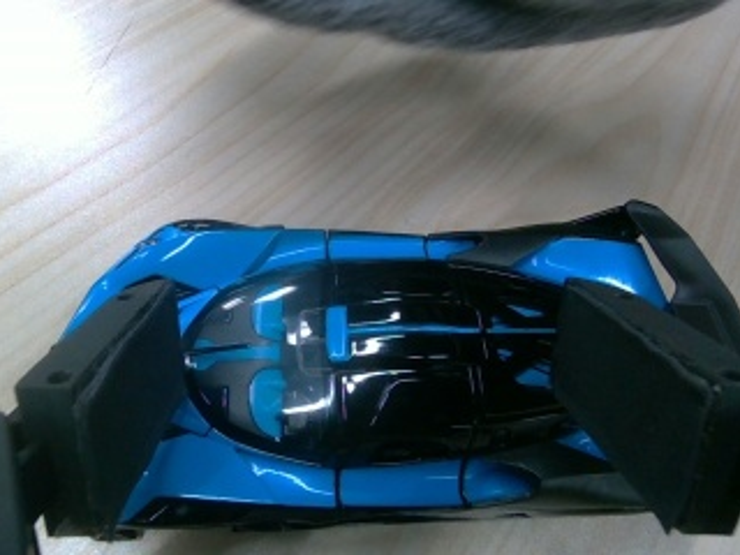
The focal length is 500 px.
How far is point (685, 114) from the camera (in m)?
0.192
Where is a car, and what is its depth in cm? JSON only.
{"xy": [371, 410], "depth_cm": 9.4}
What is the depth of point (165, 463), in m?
0.085
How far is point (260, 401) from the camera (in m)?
0.099
